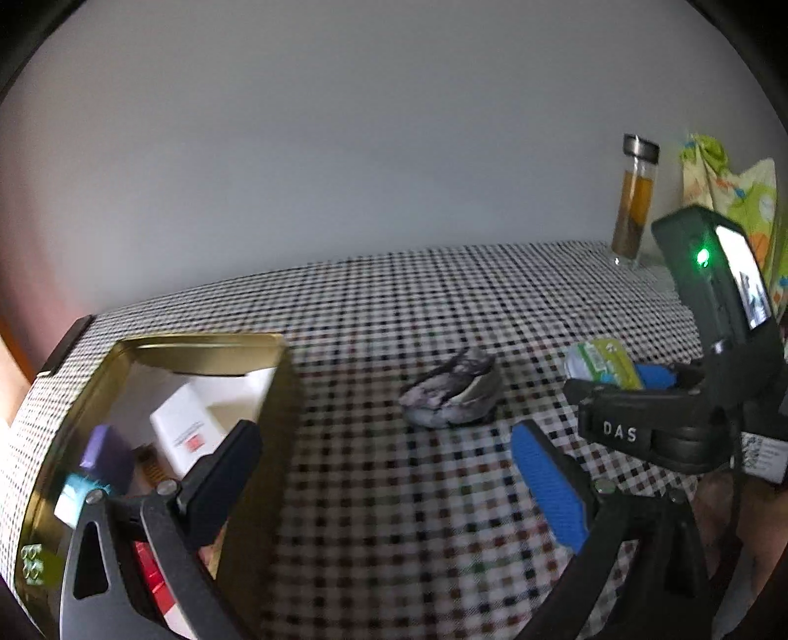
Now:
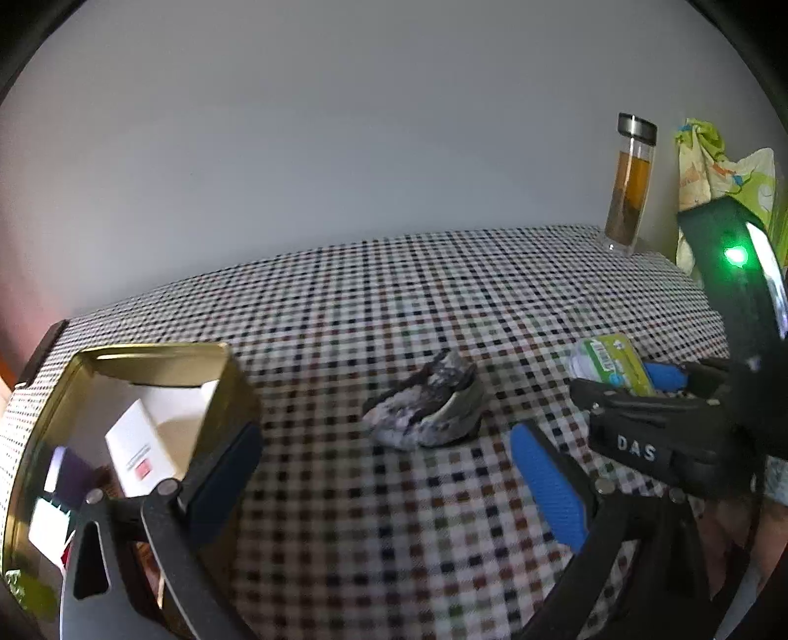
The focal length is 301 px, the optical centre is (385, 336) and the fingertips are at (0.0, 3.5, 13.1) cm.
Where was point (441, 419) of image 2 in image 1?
[466, 398]
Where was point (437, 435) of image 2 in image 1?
[463, 413]
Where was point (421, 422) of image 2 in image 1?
[449, 401]
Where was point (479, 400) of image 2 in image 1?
[496, 387]
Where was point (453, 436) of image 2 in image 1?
[475, 415]
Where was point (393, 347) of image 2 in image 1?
[421, 345]
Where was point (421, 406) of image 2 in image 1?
[450, 388]
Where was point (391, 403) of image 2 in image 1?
[424, 386]
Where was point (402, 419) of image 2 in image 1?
[434, 398]
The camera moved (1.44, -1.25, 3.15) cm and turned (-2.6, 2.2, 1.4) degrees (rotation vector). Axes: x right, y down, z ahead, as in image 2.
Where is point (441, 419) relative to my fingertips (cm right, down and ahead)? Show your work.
In image 1: (466, 398)
Lens distortion: small
With the camera's turn undone = (466, 398) rotated by (2.6, -2.2, -1.4) degrees = (454, 382)
Disparity in y = 382 - 419 = -37 px
Pixels from centre = 382 - 336 = 46 px
Depth = (focal length * move down - pixels from centre * move ahead) / disparity = (301 * (-1.25) - 46 * 3.15) / (-37) = (-376.25 - 144.9) / (-37) = -521.15 / (-37) = 14.1 cm
Right of the camera: about 2.7 cm
Down from the camera: about 4.1 cm
From the fingertips = (right, down, depth) - fingertips = (2.7, 4.1, 14.1) - (0.0, 3.5, 13.1) = (2.7, 0.6, 1.0) cm
Between the fingers? maybe
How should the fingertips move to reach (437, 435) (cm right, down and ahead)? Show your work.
In image 1: (463, 413)
Lens distortion: small
With the camera's turn undone = (463, 413) rotated by (2.6, -2.2, -1.4) degrees = (452, 396)
Disparity in y = 396 - 435 = -39 px
Pixels from centre = 396 - 336 = 60 px
Depth = (focal length * move down - pixels from centre * move ahead) / disparity = (301 * (-1.25) - 60 * 3.15) / (-39) = (-376.25 - 189) / (-39) = -565.25 / (-39) = 14.5 cm
Right of the camera: about 2.6 cm
Down from the camera: about 5.0 cm
From the fingertips = (right, down, depth) - fingertips = (2.6, 5.0, 14.5) - (0.0, 3.5, 13.1) = (2.6, 1.5, 1.4) cm
Between the fingers? no
